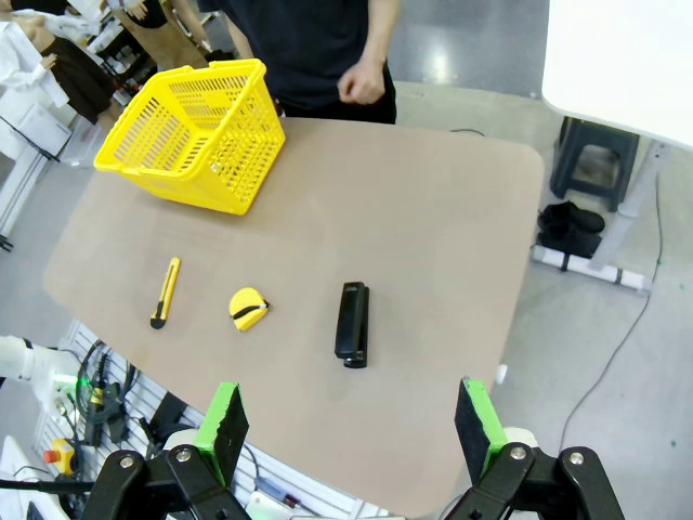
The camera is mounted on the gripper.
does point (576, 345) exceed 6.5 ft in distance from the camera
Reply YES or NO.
NO
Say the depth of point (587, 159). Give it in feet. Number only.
4.8
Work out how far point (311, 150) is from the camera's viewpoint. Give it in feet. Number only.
2.4
